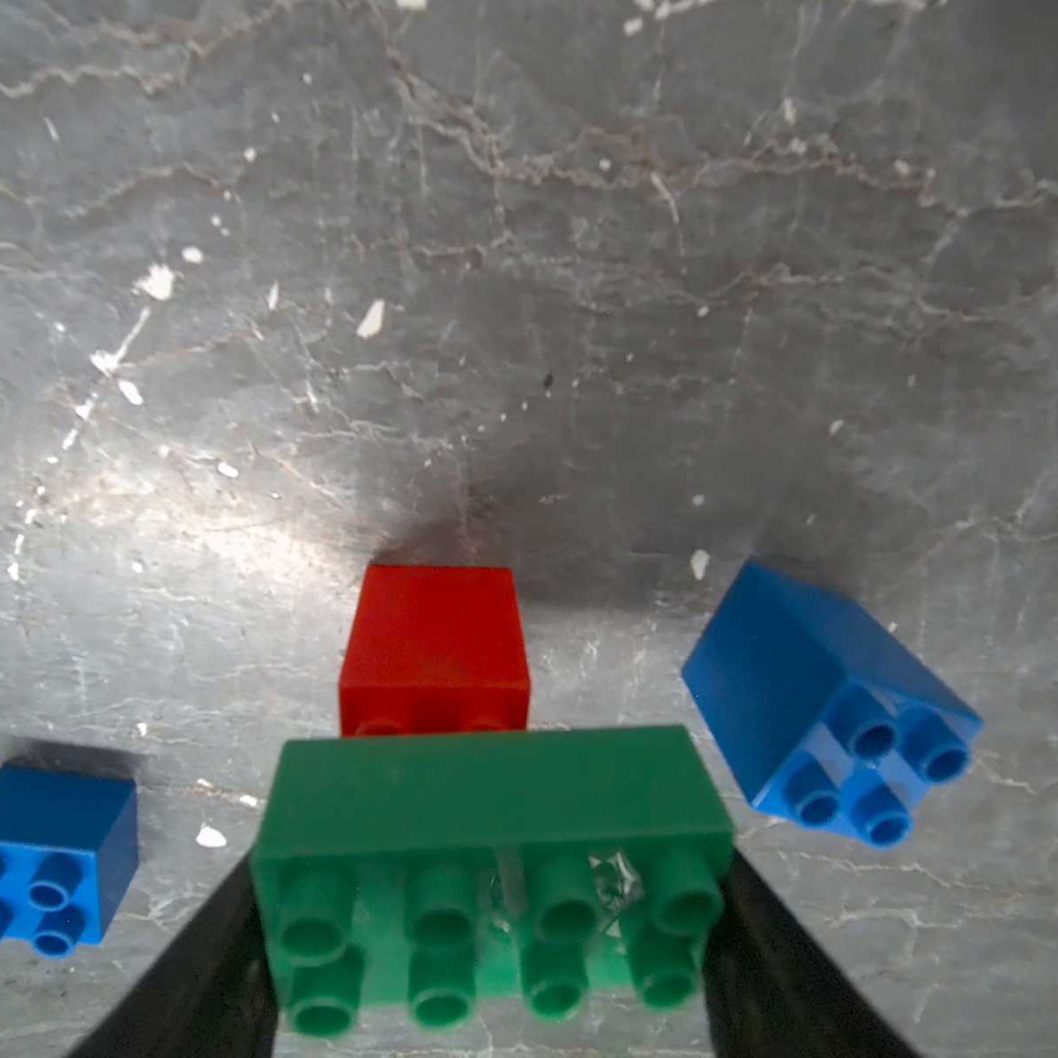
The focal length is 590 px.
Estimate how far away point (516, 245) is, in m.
0.106
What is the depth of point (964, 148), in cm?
10.4
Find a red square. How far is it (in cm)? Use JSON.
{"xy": [434, 663], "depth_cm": 10.2}
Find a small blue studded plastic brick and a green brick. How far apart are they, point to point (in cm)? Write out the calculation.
Small blue studded plastic brick: at (839, 725), depth ≈ 10.4 cm
Green brick: at (469, 868), depth ≈ 7.4 cm
Offset across the image ≈ 6.4 cm
Depth offset = 10.4 − 7.4 = 3.0 cm
Straight-line distance = √(offset across the image² + depth offset²) = √(6.4² + 3.0²) = 7.1 cm
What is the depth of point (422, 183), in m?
0.101
